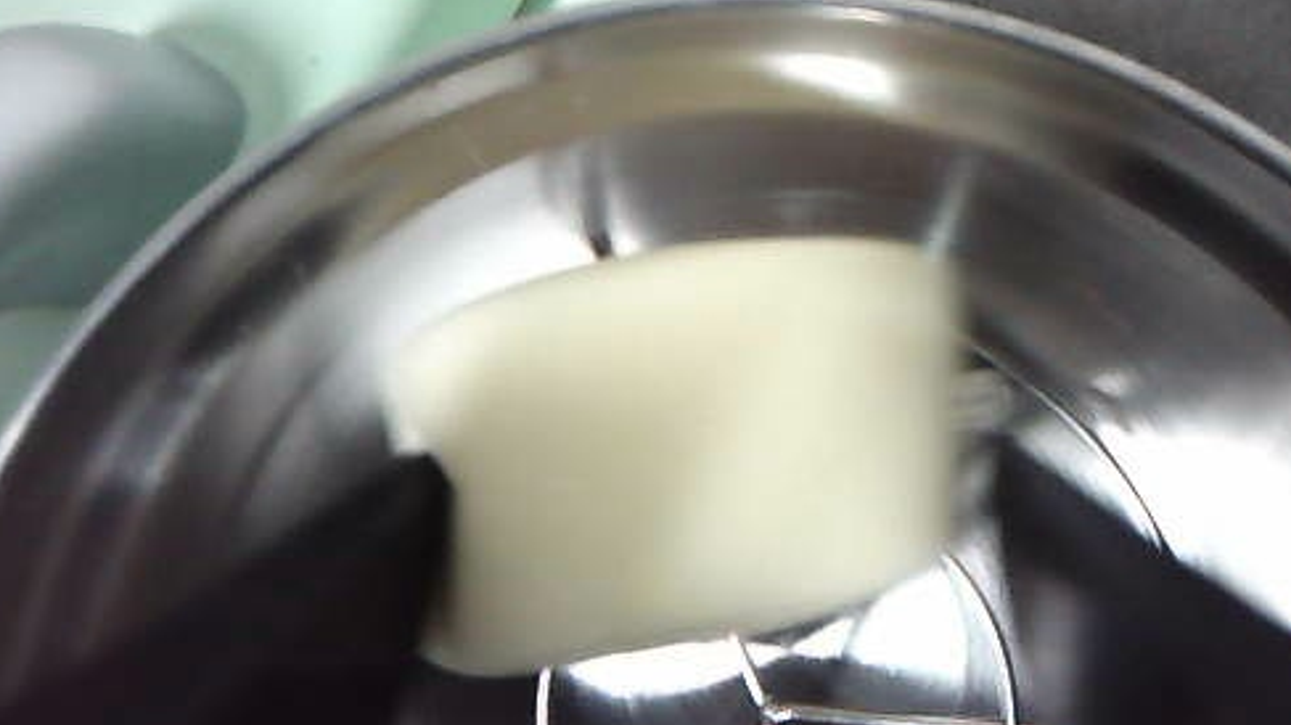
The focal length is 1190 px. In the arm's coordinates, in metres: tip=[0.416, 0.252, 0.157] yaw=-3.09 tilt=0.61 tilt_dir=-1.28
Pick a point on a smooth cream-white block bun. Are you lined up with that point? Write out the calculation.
Smooth cream-white block bun: at (683, 440)
Where the gripper would land if lowered straight down: (726, 480)
Offset right in the image ≈ -0.004 m
Offset up in the image ≈ 0.004 m
Image right, in the arm's axes = (cos(yaw), sin(yaw)) = (cos(-3.09), sin(-3.09)) = (-0.999, -0.052)
Image up, in the arm's axes = (-sin(yaw), cos(yaw)) = (0.052, -0.999)
Move = offset right × image right + offset up × image up = -0.004 × (-0.999, -0.052) + 0.004 × (0.052, -0.999) = (0.004, -0.004) m
Target = tip + move = (0.416, 0.252) + (0.004, -0.004) = (0.420, 0.248) m
Length of the move = √(0.004² + (-0.004)²) = 0.006 m
Lined up (within 0.02 m)? 0.006 < 0.02, so yes
